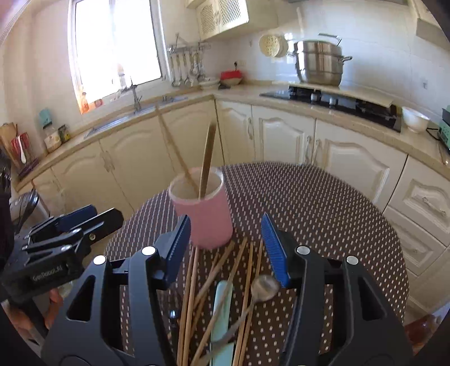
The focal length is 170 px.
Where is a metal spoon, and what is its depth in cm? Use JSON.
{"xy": [264, 285], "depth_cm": 19.7}
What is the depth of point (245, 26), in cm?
98.4
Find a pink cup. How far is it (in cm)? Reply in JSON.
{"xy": [206, 216], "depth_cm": 22.4}
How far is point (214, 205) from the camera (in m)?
0.22
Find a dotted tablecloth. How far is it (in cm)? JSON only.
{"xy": [323, 213], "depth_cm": 28.9}
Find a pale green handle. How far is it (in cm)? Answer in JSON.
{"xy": [222, 318], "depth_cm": 16.2}
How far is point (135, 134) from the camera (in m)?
1.00
